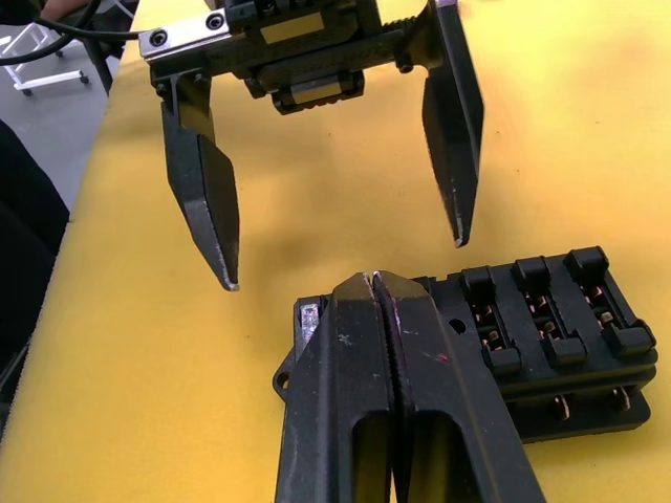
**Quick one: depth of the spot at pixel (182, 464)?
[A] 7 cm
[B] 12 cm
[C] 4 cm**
[B]

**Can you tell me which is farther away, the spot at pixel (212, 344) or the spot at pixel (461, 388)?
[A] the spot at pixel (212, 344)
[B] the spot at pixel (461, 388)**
[A]

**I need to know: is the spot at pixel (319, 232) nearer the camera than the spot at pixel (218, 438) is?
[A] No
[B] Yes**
[A]

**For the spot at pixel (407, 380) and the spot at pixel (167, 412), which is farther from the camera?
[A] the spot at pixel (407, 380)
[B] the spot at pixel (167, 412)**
[B]

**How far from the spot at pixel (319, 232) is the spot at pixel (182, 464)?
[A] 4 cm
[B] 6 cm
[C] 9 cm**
[C]

